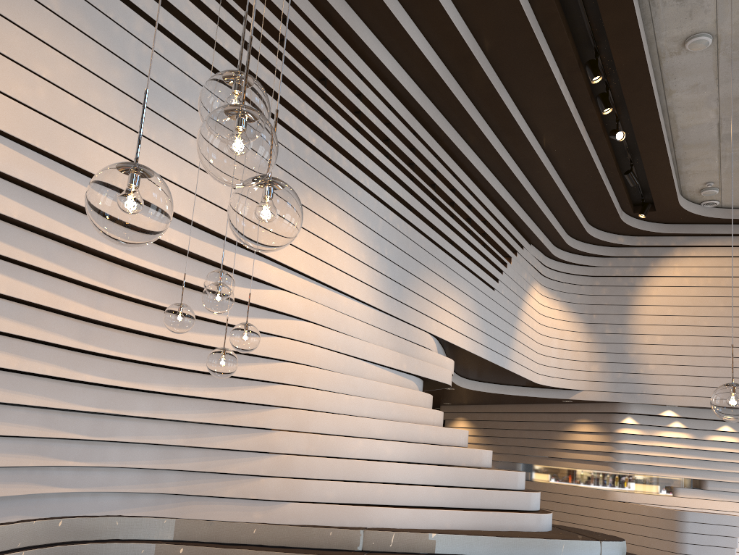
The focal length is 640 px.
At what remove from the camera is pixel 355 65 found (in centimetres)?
623

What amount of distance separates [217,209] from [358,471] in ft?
7.81

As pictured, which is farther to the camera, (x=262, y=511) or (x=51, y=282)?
(x=262, y=511)

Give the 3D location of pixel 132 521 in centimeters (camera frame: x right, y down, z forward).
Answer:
(-172, 176, 445)

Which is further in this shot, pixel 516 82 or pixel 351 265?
pixel 516 82

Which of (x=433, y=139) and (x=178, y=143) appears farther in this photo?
(x=433, y=139)

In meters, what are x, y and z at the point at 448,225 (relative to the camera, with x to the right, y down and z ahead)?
(0.98, -0.63, 8.06)

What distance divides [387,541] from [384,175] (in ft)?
11.5

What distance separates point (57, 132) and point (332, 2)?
3133mm

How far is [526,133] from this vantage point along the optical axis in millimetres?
8368

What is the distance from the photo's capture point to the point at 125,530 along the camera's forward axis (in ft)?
14.5

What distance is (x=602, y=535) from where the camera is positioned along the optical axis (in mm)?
5831

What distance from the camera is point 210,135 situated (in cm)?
130

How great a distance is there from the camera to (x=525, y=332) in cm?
1068

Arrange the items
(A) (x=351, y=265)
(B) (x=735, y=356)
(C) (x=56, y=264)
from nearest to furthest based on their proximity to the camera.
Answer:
(C) (x=56, y=264) < (A) (x=351, y=265) < (B) (x=735, y=356)

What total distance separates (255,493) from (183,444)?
673 millimetres

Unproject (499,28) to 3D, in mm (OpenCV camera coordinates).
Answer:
(1293, -2465, 6699)

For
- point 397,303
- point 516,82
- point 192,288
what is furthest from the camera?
point 516,82

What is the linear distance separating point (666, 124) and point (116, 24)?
7522 mm

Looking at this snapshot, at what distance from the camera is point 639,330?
38.2 ft

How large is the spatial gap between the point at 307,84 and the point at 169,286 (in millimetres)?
2298

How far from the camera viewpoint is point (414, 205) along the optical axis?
708 cm

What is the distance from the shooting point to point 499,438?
14.2 meters
